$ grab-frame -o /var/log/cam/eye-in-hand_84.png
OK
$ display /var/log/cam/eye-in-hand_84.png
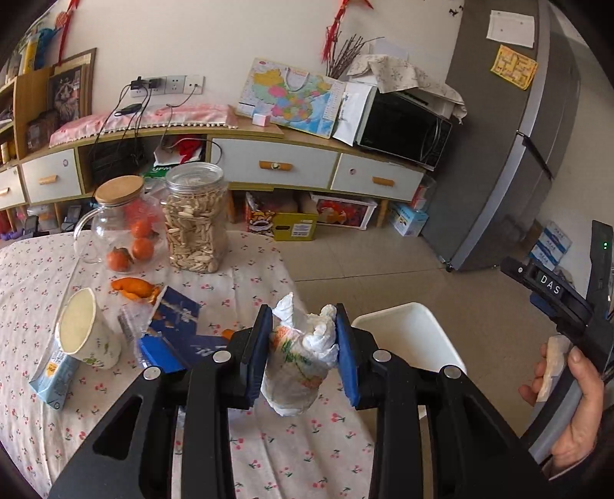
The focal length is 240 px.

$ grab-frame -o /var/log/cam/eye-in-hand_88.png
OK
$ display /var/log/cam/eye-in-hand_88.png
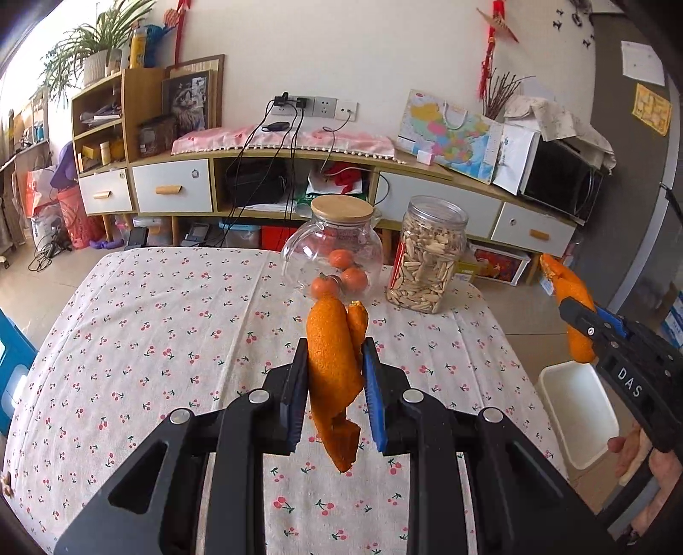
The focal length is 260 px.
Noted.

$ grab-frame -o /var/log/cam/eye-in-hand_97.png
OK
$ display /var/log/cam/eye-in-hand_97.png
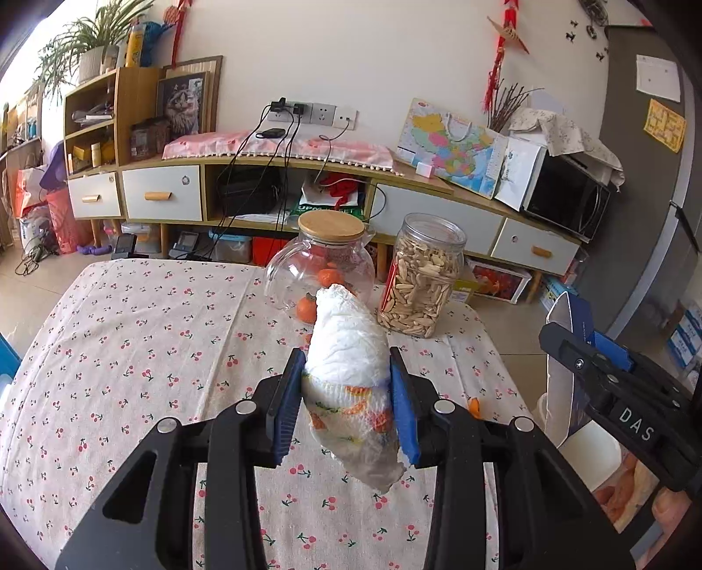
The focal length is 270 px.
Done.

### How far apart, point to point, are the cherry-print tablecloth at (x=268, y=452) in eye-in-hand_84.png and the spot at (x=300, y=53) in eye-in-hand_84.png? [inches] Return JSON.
{"result_in": 47.4}

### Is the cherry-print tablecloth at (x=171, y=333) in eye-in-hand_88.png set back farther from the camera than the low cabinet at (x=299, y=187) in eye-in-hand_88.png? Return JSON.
{"result": false}

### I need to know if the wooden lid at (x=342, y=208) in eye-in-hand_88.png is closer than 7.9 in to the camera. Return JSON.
{"result": false}

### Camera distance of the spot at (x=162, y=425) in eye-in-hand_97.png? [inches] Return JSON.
{"result_in": 2.4}

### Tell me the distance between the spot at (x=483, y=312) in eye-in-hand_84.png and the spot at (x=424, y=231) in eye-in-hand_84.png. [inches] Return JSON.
{"result_in": 23.0}

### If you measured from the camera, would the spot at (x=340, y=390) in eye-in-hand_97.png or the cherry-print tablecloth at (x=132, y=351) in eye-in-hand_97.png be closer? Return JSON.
{"result": "spot at (x=340, y=390) in eye-in-hand_97.png"}

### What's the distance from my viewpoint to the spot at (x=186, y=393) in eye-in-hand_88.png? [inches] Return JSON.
{"result_in": 9.1}

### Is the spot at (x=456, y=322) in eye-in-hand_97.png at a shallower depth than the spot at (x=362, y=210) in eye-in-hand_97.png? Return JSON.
{"result": true}

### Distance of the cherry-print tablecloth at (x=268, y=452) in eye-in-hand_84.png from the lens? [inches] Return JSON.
{"result_in": 7.2}

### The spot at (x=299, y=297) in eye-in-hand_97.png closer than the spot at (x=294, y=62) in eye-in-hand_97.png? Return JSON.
{"result": true}

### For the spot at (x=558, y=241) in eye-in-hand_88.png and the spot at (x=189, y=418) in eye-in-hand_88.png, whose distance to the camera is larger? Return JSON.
{"result": "spot at (x=558, y=241) in eye-in-hand_88.png"}

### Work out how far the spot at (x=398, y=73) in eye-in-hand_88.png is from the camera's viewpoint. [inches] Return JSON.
{"result_in": 30.2}

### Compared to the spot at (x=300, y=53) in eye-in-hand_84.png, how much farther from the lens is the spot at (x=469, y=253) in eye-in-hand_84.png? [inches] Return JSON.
{"result_in": 8.6}

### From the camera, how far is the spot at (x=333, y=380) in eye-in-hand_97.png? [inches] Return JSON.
{"result_in": 3.9}

